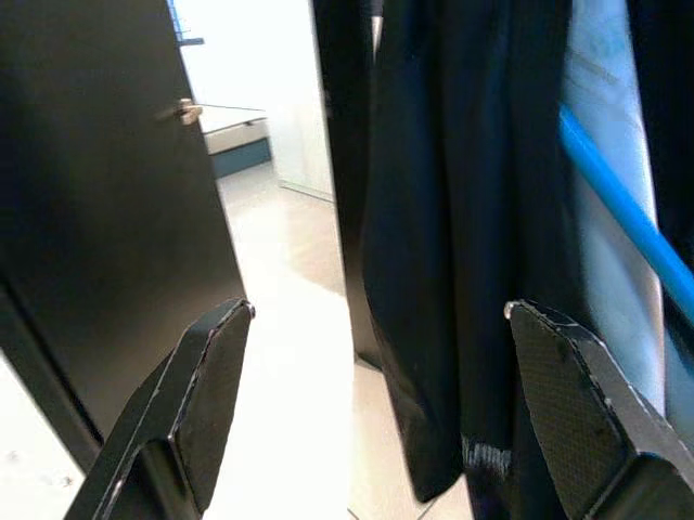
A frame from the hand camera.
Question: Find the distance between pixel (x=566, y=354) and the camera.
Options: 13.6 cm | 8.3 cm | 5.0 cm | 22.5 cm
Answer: 8.3 cm

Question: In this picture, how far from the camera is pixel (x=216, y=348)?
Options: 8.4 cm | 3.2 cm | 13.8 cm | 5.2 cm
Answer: 8.4 cm

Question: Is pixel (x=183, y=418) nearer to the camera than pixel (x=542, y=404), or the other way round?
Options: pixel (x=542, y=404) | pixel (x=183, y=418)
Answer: pixel (x=183, y=418)

